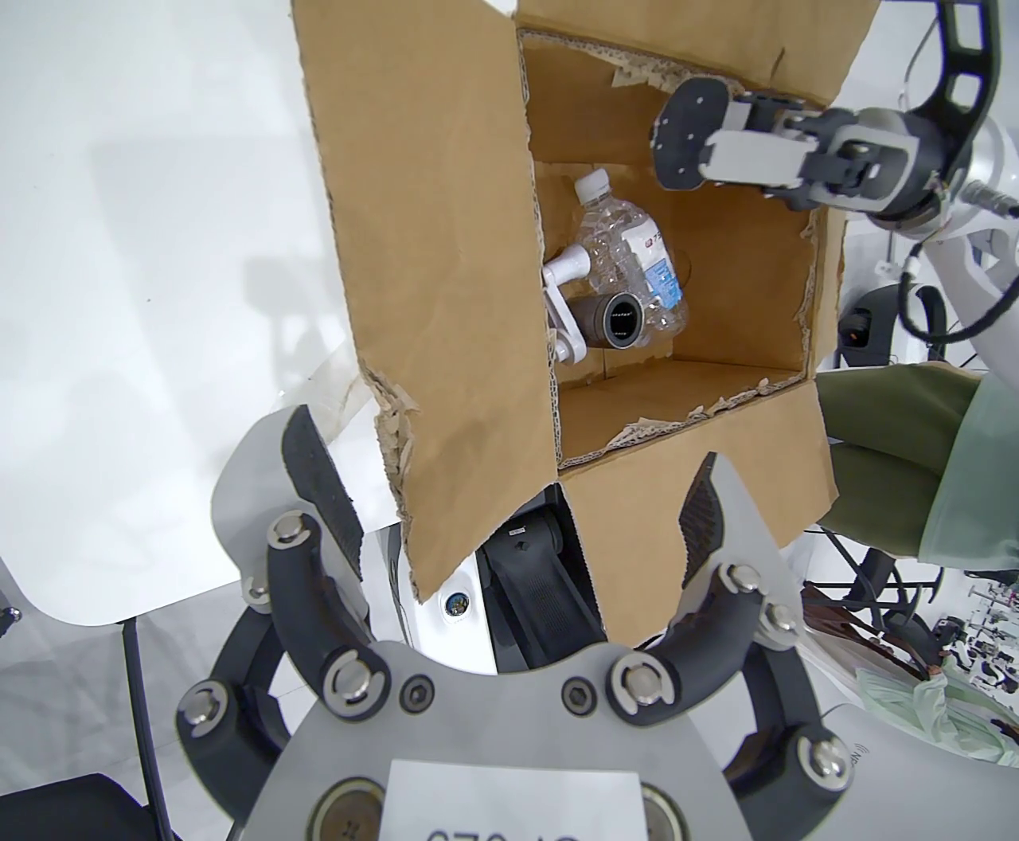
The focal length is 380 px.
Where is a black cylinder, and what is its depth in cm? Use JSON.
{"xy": [607, 319], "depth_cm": 32.6}
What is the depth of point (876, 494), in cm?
70.8
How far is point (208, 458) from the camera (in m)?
0.283
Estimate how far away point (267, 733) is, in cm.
6.5
